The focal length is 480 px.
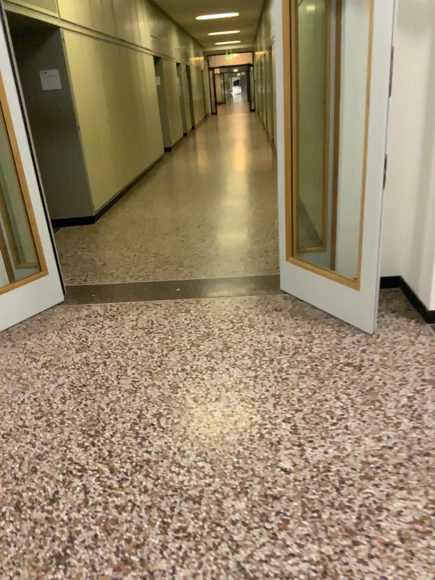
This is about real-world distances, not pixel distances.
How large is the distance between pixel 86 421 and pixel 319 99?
2.53 m

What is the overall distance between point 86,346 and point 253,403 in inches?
49.1

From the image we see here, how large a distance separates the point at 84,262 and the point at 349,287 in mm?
2647

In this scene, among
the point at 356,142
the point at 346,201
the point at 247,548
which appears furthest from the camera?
the point at 346,201

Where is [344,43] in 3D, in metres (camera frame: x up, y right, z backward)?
(1.53, 0.82, -3.05)

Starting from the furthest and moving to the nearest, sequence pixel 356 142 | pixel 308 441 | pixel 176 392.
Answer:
pixel 356 142 > pixel 176 392 > pixel 308 441

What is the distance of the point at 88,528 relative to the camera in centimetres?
179

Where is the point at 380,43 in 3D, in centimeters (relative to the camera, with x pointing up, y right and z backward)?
(119, 81, -237)

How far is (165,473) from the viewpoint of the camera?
2.02 m

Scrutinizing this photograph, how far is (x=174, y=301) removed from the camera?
365 centimetres

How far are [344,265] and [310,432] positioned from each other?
157 cm

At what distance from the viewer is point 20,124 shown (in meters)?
3.36

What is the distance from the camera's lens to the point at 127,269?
4355 mm

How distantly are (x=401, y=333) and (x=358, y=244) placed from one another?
2.09 feet

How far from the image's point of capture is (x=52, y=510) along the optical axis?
1882 millimetres

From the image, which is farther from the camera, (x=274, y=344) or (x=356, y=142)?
(x=356, y=142)

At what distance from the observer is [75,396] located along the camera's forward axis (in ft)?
8.48

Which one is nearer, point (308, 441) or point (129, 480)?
point (129, 480)

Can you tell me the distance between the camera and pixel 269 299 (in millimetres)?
3588

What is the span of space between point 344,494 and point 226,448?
0.54 meters

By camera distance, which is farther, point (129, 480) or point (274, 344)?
point (274, 344)

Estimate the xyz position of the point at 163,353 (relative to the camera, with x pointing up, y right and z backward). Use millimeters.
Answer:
(-429, -328, -2943)

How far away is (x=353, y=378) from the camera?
2.55 m
